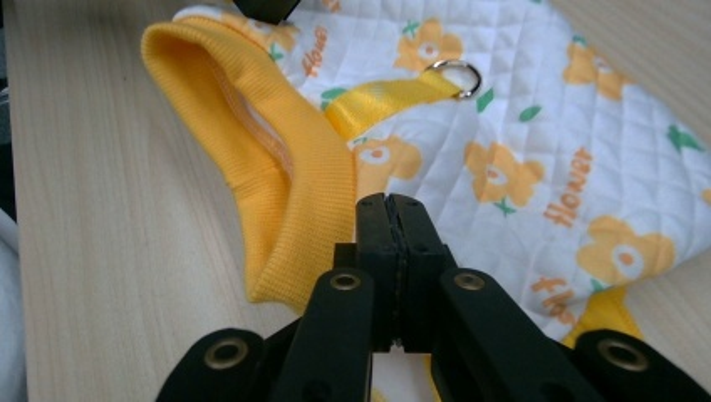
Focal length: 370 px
The spot at pixel (408, 273): more than 2 in from the lens or not? (Y/N)
Answer:
Y
camera to the spot at pixel (498, 74) longer than camera to the yellow collar at (277, 168)? (Y/N)
Answer:
Y
distance from camera to the spot at pixel (277, 180)? No need to be exact.
Answer:
About 4 in
Along the viewing direction, how far away is the spot at pixel (609, 19)? No need to be exact.
Answer:
About 8 in
Of the spot at pixel (104, 270) and the spot at pixel (415, 386), which lies nearer to the camera?
Answer:
The spot at pixel (415, 386)
